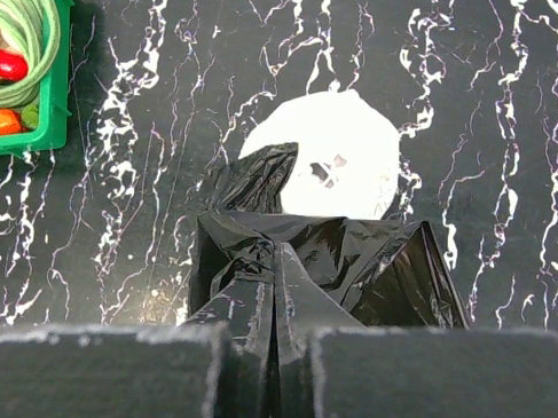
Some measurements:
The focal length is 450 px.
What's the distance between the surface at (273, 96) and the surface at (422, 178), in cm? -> 18.9 centimeters
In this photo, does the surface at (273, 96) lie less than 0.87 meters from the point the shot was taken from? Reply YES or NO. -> YES
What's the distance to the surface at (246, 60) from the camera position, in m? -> 0.524 meters
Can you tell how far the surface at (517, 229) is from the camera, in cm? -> 45.9 centimeters
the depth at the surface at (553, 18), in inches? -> 19.6 inches
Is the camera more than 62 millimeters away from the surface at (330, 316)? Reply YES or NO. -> YES
